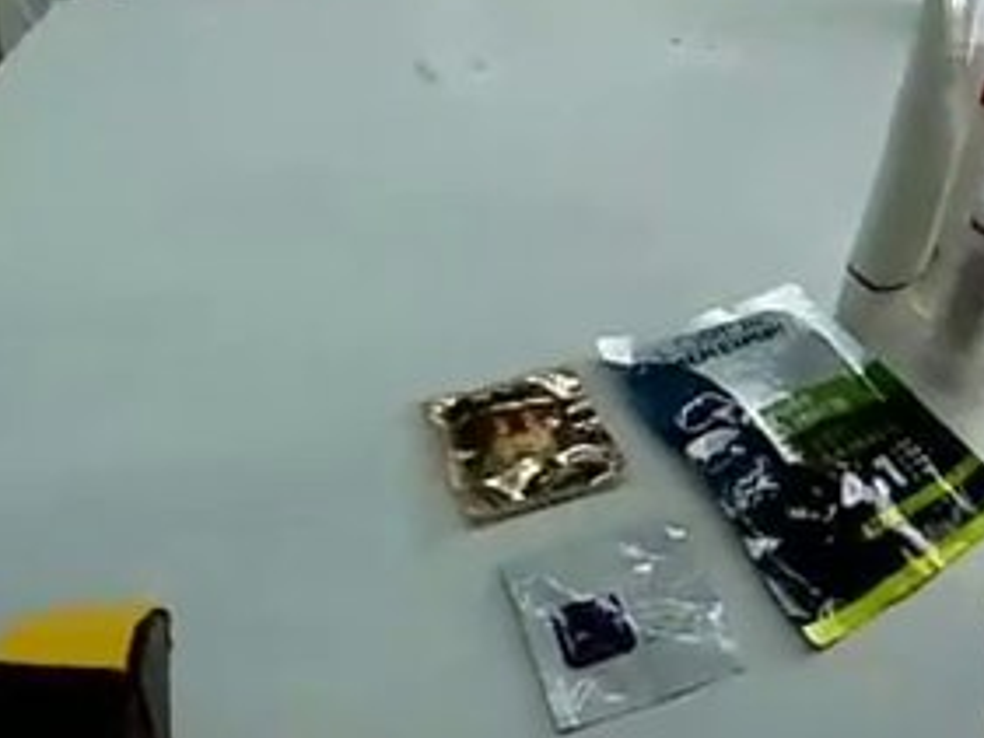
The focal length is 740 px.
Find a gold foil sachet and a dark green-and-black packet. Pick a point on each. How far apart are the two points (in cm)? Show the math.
Gold foil sachet: pixel (523, 442), depth ~ 27.9 cm
Dark green-and-black packet: pixel (814, 463), depth ~ 27.1 cm
Difference across the image ~ 11.3 cm
Depth difference = 27.9 - 27.1 = 0.8 cm
Total distance = sqrt(difference across the image**2 + depth difference**2) = sqrt(11.3**2 + 0.8**2) = 11.3 cm
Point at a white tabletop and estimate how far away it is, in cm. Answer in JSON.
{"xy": [239, 218], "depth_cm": 39.2}
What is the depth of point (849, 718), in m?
0.19
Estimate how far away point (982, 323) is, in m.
0.29
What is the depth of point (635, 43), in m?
0.66
